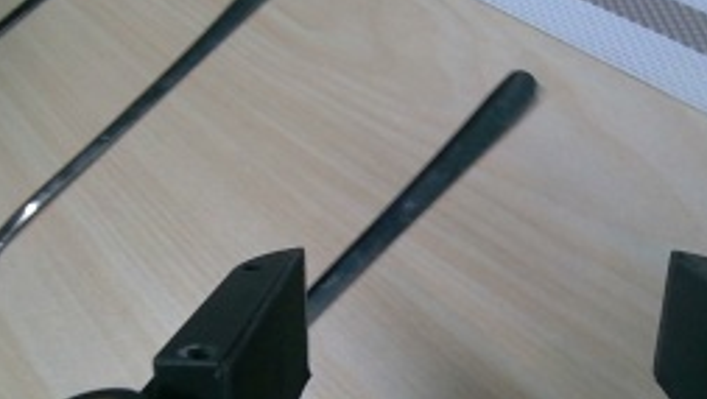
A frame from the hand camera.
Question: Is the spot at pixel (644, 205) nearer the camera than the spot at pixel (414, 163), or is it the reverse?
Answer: spot at pixel (644, 205)

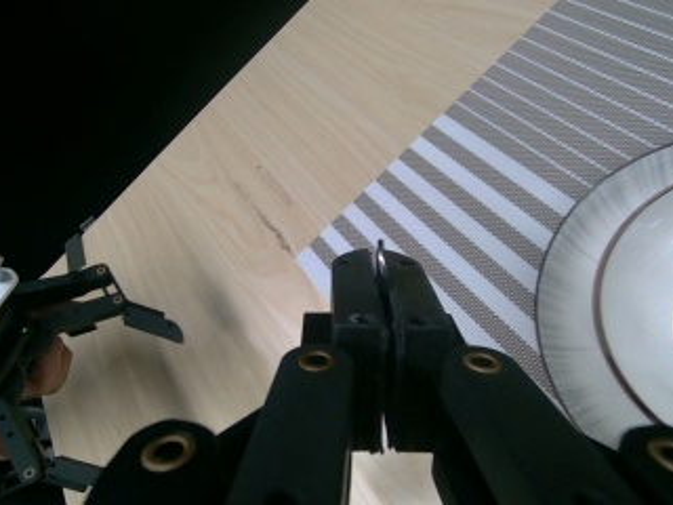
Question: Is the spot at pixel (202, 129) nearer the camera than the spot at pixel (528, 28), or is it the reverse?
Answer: spot at pixel (528, 28)

